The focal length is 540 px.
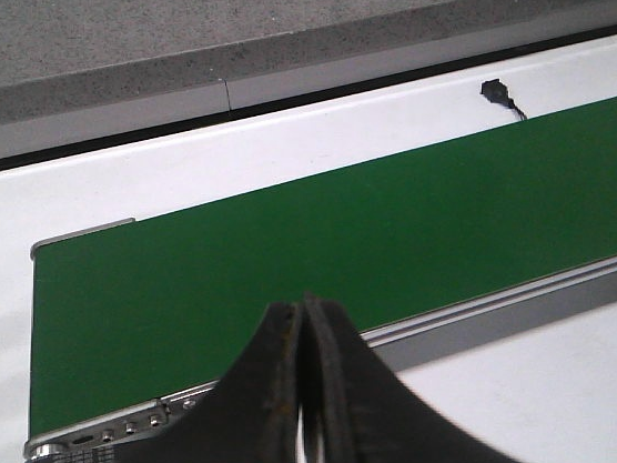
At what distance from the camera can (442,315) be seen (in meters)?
0.37

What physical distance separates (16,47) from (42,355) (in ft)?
1.15

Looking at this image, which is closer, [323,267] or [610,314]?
[323,267]

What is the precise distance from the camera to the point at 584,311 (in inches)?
17.09

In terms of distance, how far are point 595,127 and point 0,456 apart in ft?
1.72

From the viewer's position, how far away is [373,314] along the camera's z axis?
1.185ft

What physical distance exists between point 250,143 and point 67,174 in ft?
0.63

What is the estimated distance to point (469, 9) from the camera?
0.58 m

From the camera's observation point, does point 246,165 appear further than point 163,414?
Yes

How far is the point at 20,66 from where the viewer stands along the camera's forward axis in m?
0.52

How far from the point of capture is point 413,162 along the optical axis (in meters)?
0.45

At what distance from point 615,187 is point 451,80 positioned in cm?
26.2

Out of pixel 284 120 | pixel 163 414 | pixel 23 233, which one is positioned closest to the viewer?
pixel 163 414

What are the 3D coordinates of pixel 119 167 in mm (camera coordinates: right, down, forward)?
(-197, -67, 563)

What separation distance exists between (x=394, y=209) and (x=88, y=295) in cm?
23.1

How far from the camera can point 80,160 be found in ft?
1.88

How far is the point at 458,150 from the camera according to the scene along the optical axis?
1.494ft

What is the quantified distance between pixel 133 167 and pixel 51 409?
0.29 meters

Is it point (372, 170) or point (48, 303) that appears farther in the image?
point (372, 170)

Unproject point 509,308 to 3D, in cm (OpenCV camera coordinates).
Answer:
(14.1, 5.4, 38.9)

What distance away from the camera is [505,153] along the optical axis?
45.0cm

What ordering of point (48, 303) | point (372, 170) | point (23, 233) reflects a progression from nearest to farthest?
point (48, 303), point (372, 170), point (23, 233)

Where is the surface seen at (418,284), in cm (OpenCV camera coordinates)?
(7.5, 3.6, 37.4)
